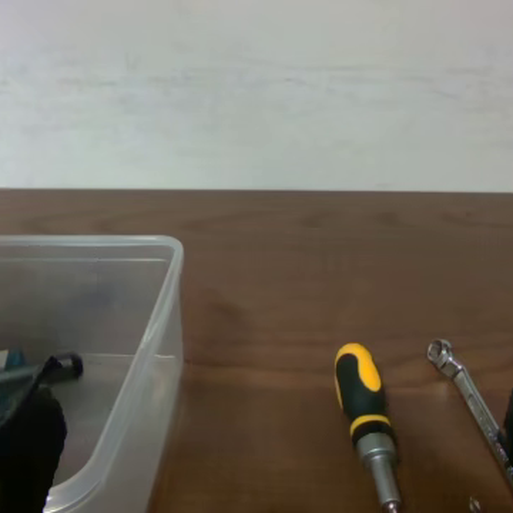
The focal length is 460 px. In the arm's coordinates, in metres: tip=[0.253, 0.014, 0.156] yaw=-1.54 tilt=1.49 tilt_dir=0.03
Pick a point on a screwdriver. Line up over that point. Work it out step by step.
Screwdriver: pixel (358, 379)
Spot straight below the gripper: below the picture
Error right in the picture ≈ 0.044 m
Error up in the picture ≈ 0.148 m
Picture right, in the arm's axes = (cos(yaw), sin(yaw)) = (cos(-1.54), sin(-1.54)) = (0.031, -1.000)
Picture up, in the arm's axes = (-sin(yaw), cos(yaw)) = (1.000, 0.031)
Move = error right · picture right + error up · picture up = 0.044 · (0.031, -1.000) + 0.148 · (1.000, 0.031) = (0.149, -0.039) m
Target = tip + move = (0.253, 0.014) + (0.149, -0.039) = (0.402, -0.025) m
Length of the move = √(0.149² + (-0.039)²) = 0.154 m
Lined up before the move (within 0.02 m)? 0.154 ≥ 0.02, so no
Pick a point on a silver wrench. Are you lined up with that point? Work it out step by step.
Silver wrench: pixel (441, 355)
Spot straight below the gripper: below the picture
Error right in the picture ≈ 0.112 m
Error up in the picture ≈ 0.194 m
Picture right, in the arm's axes = (cos(yaw), sin(yaw)) = (cos(-1.54), sin(-1.54)) = (0.031, -1.000)
Picture up, in the arm's axes = (-sin(yaw), cos(yaw)) = (1.000, 0.031)
Move = error right · picture right + error up · picture up = 0.112 · (0.031, -1.000) + 0.194 · (1.000, 0.031) = (0.197, -0.106) m
Target = tip + move = (0.253, 0.014) + (0.197, -0.106) = (0.450, -0.092) m
Length of the move = √(0.197² + (-0.106)²) = 0.224 m
Lined up (within 0.02 m)? 0.224 ≥ 0.02, so no
